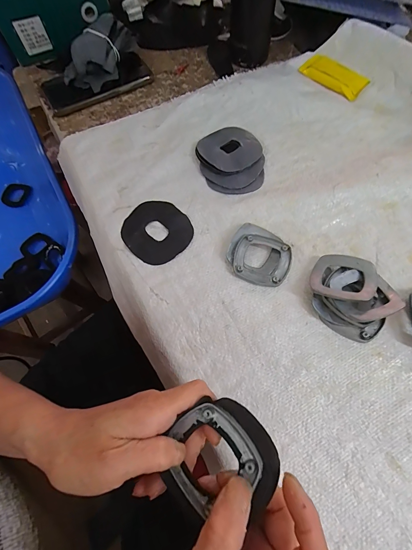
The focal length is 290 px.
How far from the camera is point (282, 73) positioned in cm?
46.0

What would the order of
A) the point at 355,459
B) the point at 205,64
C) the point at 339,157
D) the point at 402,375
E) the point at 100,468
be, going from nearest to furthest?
1. the point at 100,468
2. the point at 355,459
3. the point at 402,375
4. the point at 339,157
5. the point at 205,64

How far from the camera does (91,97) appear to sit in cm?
43.9

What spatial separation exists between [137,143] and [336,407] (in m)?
0.40

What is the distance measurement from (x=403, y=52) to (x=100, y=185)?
1.583 feet

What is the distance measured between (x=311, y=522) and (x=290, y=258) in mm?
228

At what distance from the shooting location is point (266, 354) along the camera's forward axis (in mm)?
289

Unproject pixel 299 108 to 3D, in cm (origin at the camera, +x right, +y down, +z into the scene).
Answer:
(13.9, -24.7, 42.8)

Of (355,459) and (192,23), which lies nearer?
(355,459)

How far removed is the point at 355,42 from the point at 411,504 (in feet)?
1.97

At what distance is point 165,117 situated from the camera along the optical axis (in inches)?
16.92

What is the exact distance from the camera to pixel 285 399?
0.897 ft

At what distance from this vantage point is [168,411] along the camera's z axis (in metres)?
0.19

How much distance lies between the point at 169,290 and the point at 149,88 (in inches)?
13.82

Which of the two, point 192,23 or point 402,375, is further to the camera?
point 192,23

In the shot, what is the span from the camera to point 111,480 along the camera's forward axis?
0.551ft

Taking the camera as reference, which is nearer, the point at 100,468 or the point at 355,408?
the point at 100,468

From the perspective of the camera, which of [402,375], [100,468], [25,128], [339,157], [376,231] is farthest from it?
[25,128]

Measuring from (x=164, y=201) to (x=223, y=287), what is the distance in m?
0.14

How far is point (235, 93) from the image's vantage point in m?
0.44

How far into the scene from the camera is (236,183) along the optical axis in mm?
370

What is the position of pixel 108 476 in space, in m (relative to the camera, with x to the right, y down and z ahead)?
(-0.057, 0.117, 0.168)

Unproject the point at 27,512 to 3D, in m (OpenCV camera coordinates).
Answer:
(-0.139, 0.184, 0.223)
